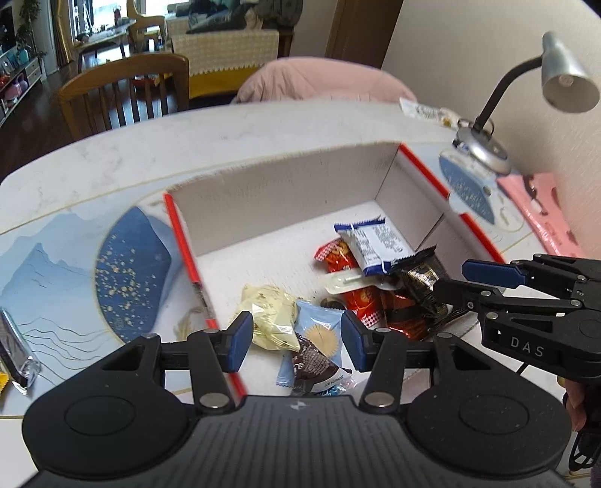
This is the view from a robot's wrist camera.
Out of the open red-rimmed cardboard box at (286,188) and the spot at pixel (243,47), which one is the farther away?
The spot at pixel (243,47).

Please identify which of the spot at pixel (155,95) and the spot at pixel (117,48) is nearest the camera.
The spot at pixel (155,95).

Looking at this photo, what's the depth of the spot at pixel (407,353)?
About 3.5 in.

how far away is the spot at pixel (137,216) from the open red-rimmed cardboard box at (286,188)
About 8.0 in.

What distance separates the spot at pixel (365,70) from the camera?
About 26.2 in.

